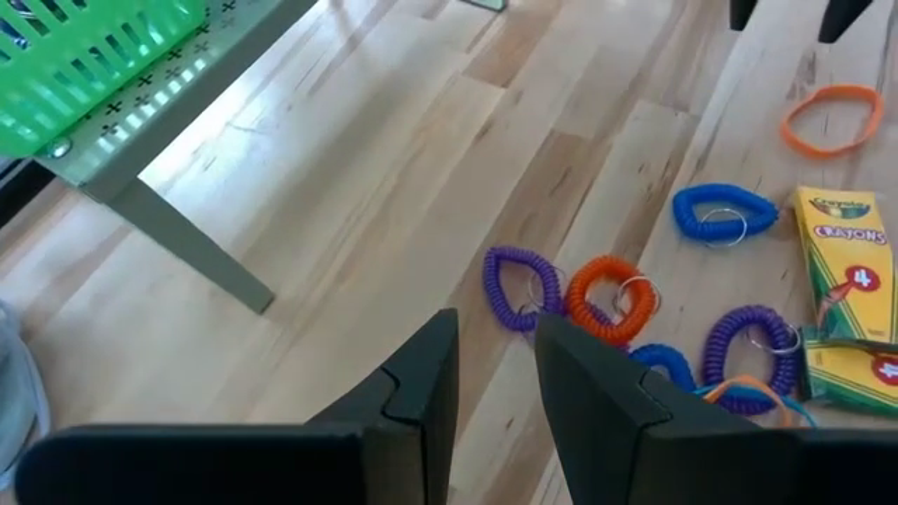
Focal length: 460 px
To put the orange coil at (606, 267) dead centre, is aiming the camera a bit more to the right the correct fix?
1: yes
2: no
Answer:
1: yes
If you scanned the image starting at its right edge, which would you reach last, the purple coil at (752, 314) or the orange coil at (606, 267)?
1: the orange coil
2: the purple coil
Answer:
1: the orange coil
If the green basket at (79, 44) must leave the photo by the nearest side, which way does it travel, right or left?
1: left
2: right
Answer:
1: left
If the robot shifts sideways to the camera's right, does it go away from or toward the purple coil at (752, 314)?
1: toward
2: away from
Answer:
1: toward
